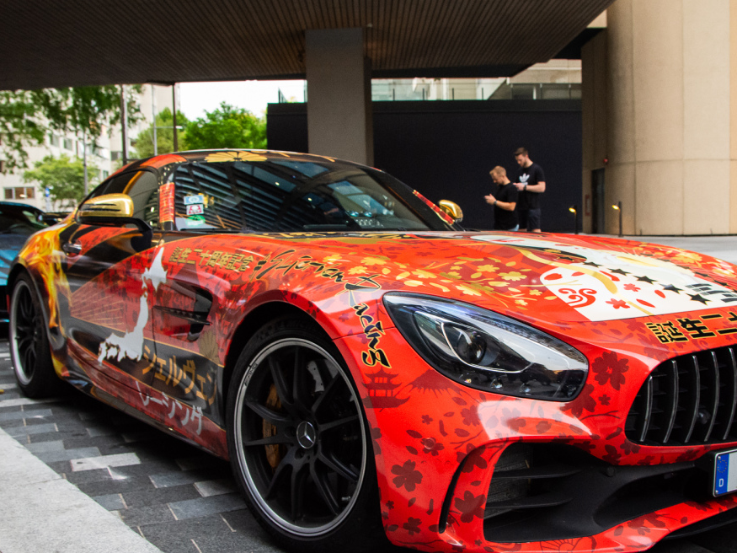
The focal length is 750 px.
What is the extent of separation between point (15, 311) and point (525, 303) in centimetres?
375

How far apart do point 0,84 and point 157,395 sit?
26.3 metres

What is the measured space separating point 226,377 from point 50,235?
2285 millimetres

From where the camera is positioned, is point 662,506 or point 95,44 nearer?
point 662,506

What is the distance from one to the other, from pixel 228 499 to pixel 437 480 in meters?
1.22

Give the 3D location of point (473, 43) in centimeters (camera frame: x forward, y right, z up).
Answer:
(2185, 306, 675)

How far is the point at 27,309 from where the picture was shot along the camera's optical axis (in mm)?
4575

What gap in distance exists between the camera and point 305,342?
2.15 m

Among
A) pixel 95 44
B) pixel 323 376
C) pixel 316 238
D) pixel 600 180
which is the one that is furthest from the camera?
pixel 600 180

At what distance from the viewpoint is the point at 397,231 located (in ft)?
10.0

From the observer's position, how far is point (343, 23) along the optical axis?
1926 cm

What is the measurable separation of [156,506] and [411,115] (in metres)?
30.0

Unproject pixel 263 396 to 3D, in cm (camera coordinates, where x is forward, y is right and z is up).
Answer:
(238, -33, -38)

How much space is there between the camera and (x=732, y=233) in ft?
72.9

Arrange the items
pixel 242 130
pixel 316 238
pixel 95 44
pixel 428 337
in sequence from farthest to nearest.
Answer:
pixel 242 130
pixel 95 44
pixel 316 238
pixel 428 337

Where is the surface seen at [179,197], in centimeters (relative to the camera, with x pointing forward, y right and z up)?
(330, -81, 34)

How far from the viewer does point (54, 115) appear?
28.8 metres

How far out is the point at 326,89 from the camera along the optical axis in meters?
19.9

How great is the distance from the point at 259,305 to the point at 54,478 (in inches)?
49.9

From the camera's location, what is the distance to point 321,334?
2107mm

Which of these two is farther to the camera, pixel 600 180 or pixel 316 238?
pixel 600 180

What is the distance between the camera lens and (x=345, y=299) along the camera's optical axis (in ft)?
6.67
